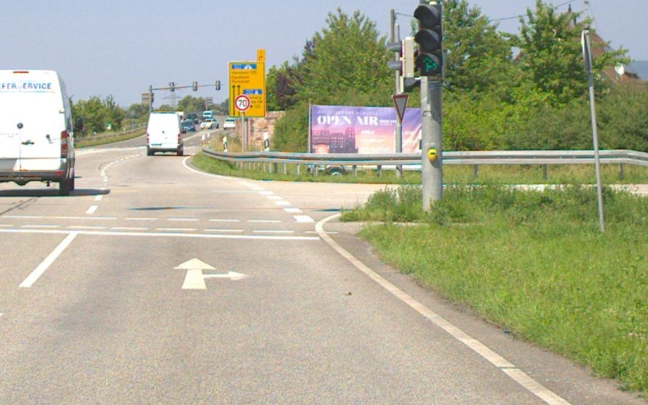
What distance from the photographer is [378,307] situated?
2011 cm

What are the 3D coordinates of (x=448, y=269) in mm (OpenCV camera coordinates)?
(1299, 701, 23846)

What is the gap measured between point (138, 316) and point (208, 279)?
453cm

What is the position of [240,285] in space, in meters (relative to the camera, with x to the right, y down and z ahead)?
(-0.84, 0.82, 22.63)

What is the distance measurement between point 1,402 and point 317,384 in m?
2.12

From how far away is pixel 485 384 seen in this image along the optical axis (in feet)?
46.3

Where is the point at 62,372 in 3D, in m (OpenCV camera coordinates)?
(-1.67, 1.08, 14.56)

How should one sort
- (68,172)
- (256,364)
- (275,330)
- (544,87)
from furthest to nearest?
(544,87) → (68,172) → (275,330) → (256,364)

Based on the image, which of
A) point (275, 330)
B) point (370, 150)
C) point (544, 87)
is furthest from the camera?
point (544, 87)

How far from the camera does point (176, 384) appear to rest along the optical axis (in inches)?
546

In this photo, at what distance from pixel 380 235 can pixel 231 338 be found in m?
14.6

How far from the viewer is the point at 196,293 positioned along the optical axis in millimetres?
21545

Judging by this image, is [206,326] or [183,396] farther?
[206,326]

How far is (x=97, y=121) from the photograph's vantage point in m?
50.2

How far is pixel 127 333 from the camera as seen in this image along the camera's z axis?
57.3ft

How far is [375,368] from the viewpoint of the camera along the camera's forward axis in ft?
49.3

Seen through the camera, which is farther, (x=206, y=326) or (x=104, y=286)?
(x=104, y=286)

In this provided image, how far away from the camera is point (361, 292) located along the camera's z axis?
2181cm

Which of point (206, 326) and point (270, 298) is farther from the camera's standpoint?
point (270, 298)

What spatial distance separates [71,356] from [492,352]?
296cm

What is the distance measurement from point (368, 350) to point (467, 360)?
1.00 meters

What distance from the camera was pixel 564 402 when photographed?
13195 millimetres

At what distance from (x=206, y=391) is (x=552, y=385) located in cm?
219
